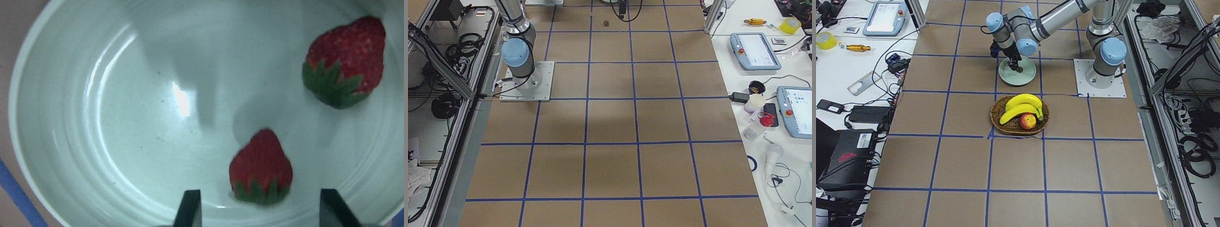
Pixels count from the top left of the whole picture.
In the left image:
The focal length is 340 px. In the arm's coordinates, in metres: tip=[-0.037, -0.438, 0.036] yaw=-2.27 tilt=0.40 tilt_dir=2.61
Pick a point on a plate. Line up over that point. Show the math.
Plate: pixel (109, 95)
Going straight down, the gripper lands at: (259, 184)
Offset right in the picture ~ -0.069 m
Offset up in the picture ~ 0.044 m
Picture right, in the arm's axes = (cos(yaw), sin(yaw)) = (cos(-2.27), sin(-2.27)) = (-0.644, -0.765)
Picture up, in the arm's axes = (-sin(yaw), cos(yaw)) = (0.765, -0.644)
Move = offset right * picture right + offset up * picture up = -0.069 * (-0.644, -0.765) + 0.044 * (0.765, -0.644) = (0.078, 0.024) m
New position = tip + move = (-0.037, -0.438) + (0.078, 0.024) = (0.041, -0.414) m
Length of the move = sqrt(0.078**2 + 0.024**2) = 0.082 m
Lined up to begin with (within 0.02 m)? 0.082 >= 0.02, so no
